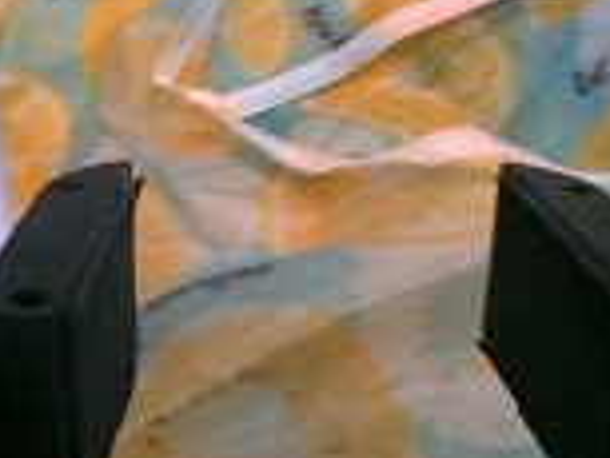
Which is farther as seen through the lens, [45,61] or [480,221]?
[45,61]

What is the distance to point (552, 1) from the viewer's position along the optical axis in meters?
0.199

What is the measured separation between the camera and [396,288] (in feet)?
0.436

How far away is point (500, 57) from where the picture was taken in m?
0.202

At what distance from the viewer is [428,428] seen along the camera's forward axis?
0.449 feet

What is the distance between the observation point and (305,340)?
0.128 m

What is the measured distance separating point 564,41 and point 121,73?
0.099 meters

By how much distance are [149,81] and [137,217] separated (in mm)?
39

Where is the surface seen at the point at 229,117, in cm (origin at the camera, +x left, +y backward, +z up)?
(1.6, -18.1, 2.3)

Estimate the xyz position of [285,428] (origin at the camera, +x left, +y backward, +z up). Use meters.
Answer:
(0.003, -0.129, -0.030)

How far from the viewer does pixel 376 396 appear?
0.134 metres

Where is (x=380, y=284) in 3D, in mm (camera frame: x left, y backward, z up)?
(-11, -133, -8)

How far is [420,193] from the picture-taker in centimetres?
15.0

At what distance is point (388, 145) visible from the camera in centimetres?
19.2

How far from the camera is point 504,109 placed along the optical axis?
198mm

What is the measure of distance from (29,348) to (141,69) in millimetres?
128

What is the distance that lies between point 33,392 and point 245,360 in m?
0.054

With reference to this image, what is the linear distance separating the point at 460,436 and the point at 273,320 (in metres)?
0.036

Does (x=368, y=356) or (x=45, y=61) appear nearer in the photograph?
(x=368, y=356)
